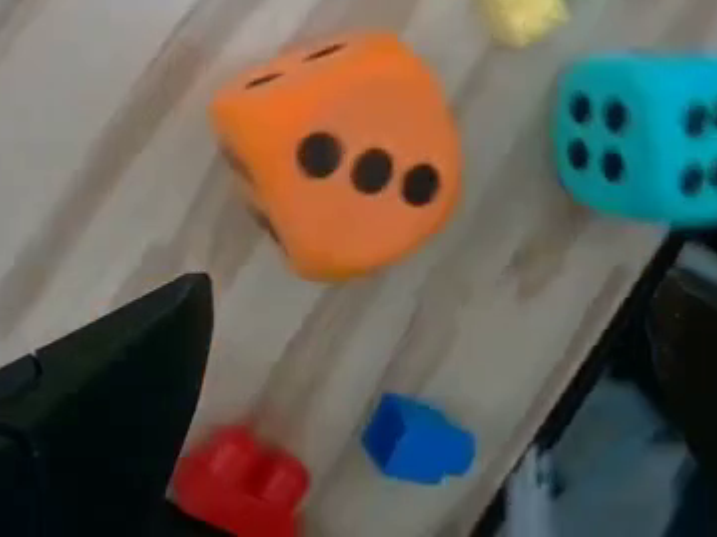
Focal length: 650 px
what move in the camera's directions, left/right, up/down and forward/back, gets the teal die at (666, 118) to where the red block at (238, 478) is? Left 19.8 centimeters, down 17.2 centimeters, forward 1.9 centimeters
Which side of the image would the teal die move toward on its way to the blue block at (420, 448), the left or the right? Left
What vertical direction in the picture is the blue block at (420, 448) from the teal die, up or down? Down
